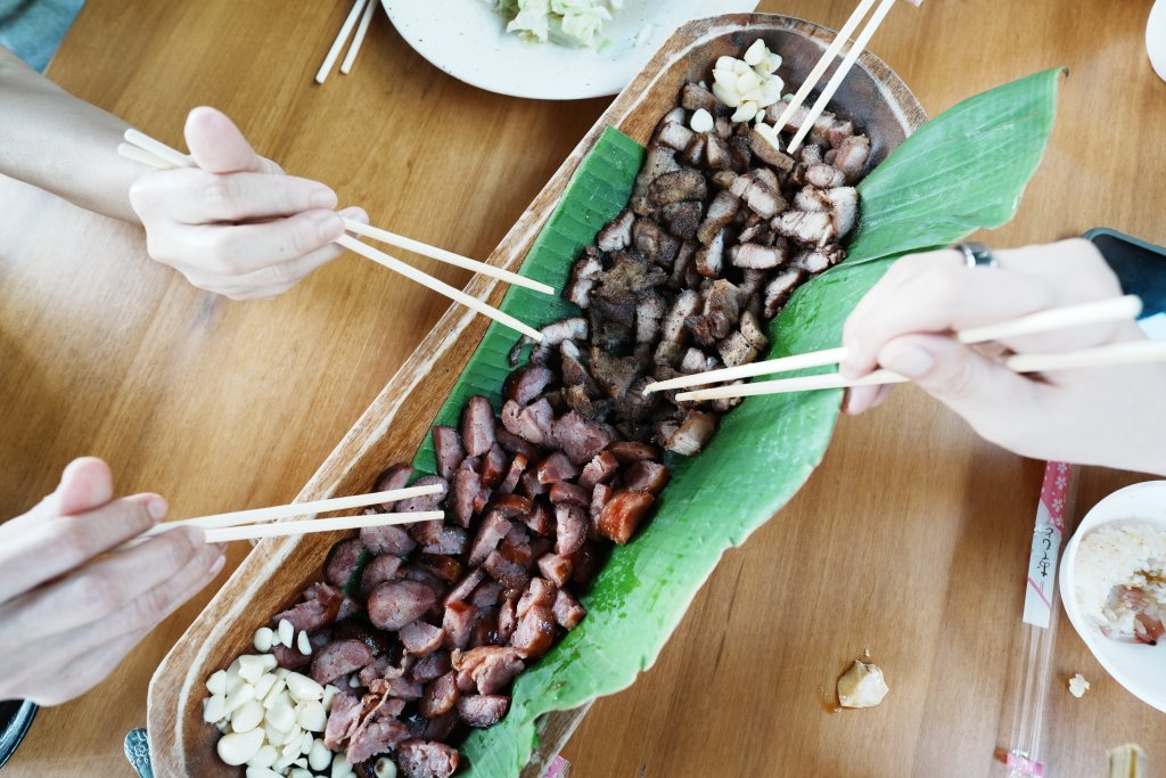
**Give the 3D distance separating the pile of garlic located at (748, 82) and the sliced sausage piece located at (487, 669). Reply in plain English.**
A string stretched from the pile of garlic located at (748, 82) to the sliced sausage piece located at (487, 669) would measure 370mm.

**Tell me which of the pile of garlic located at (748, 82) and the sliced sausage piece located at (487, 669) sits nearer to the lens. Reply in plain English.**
Out of the pile of garlic located at (748, 82) and the sliced sausage piece located at (487, 669), closest to the camera is the sliced sausage piece.

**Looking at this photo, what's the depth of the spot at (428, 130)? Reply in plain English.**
The camera is separated from the spot at (428, 130) by 578mm.

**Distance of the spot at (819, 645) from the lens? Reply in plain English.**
In this image, the depth of the spot at (819, 645) is roughly 499mm.

